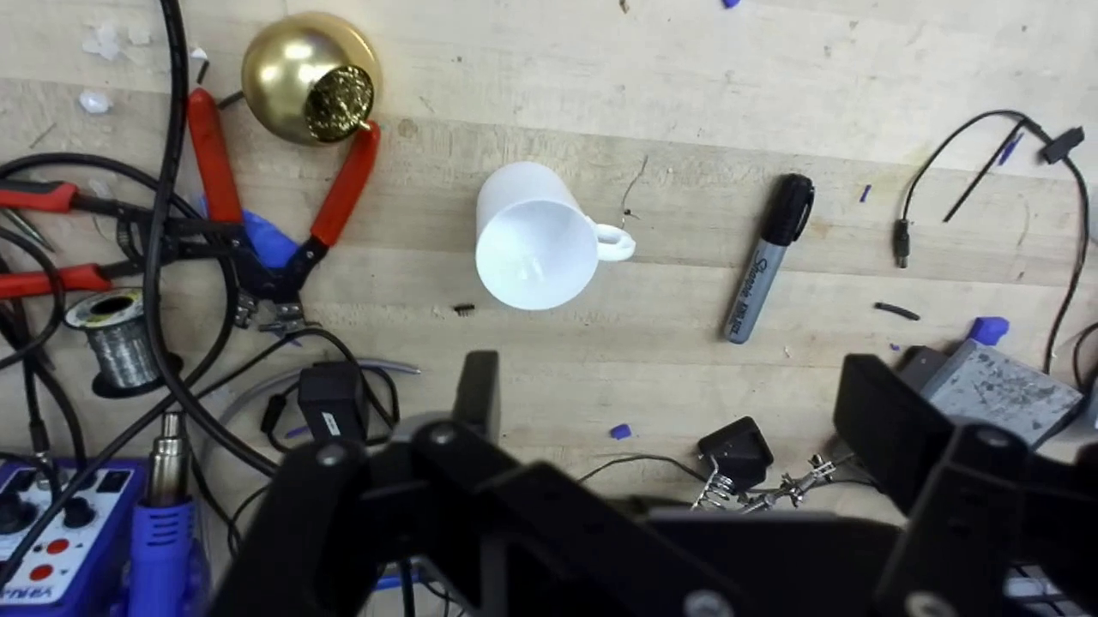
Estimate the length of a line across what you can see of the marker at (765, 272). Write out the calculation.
Real size ≈ 13.7 cm
Opposite edges: (739, 343), (803, 176)
Apparent size = √((803 - 739)² + (343 - 176)²) = 179 px
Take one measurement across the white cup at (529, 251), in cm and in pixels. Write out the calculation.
Real size ≈ 7.6 cm
Opposite edges: (492, 296), (574, 199)
Apparent size = √((574 - 492)² + (296 - 199)²) = 127 px
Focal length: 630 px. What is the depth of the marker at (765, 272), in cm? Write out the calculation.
Distance = focal length × real size / apparent size = 630 × 13.7 / 179 = 48.2 cm
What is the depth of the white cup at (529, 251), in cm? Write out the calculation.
Distance = focal length × real size / apparent size = 630 × 7.6 / 127 = 37.7 cm
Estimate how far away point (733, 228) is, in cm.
47.4
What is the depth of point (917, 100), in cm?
44.3
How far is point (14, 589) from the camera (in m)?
0.390
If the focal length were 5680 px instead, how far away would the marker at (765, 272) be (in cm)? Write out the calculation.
Distance = focal length × real size / apparent size = 5680 × 13.7 / 179 = 434.7 cm
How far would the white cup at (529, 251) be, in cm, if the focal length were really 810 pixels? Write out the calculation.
Distance = focal length × real size / apparent size = 810 × 7.6 / 127 = 48.5 cm
